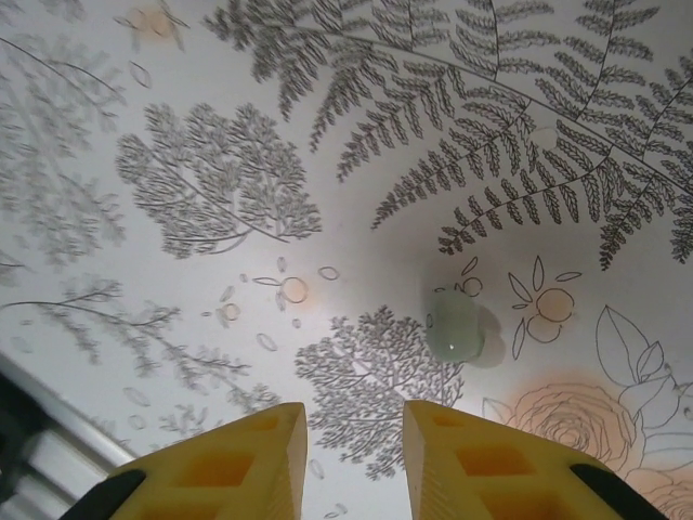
What would the pale green rounded plastic earbud measure tip to tip? Tell me briefly.
Estimated 2.2cm.
Looking at the picture, what's the actual width of the pale green rounded plastic earbud? Tell me briefly.
It measures about 1.5cm.
how far away is the pale green rounded plastic earbud from the camera in this shot
Tell me briefly.
The depth is 12.4cm.
